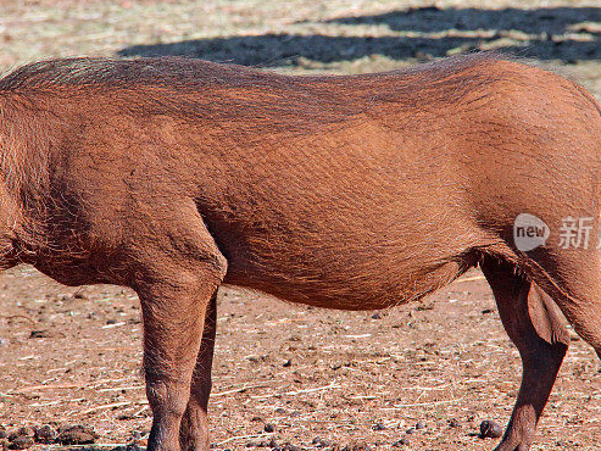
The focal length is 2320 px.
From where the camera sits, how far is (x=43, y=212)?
7.80 meters

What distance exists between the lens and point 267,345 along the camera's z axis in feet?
36.9

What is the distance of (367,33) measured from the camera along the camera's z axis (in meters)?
23.6

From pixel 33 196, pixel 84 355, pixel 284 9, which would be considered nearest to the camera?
pixel 33 196

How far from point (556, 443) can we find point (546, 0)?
676 inches

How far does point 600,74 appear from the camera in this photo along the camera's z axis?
20759 mm

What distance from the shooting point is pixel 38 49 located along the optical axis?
22188 mm

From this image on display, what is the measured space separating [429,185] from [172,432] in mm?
1238

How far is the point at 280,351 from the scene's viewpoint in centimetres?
1109

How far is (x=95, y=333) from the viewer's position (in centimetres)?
1173

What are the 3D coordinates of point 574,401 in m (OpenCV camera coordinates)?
(1.17, 0.75, 9.89)

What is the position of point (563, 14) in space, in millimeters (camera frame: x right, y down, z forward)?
(2839, -2281, 25028)

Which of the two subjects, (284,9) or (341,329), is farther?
(284,9)

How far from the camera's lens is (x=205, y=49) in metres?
22.2

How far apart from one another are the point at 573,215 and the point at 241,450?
6.21ft

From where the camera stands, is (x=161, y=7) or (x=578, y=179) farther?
(x=161, y=7)

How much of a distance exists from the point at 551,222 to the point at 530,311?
2.83ft

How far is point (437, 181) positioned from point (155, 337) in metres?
1.09

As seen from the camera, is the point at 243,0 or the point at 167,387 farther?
the point at 243,0

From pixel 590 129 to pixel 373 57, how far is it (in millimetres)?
13696

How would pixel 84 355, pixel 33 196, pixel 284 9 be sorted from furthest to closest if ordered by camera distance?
pixel 284 9
pixel 84 355
pixel 33 196

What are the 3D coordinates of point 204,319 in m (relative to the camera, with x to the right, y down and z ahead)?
(-0.33, 0.33, 8.04)

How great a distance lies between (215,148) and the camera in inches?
308
